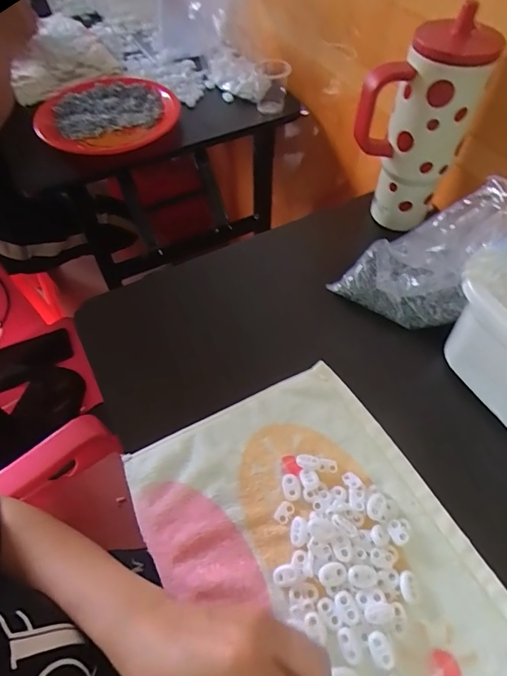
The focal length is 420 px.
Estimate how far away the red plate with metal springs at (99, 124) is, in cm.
71.6
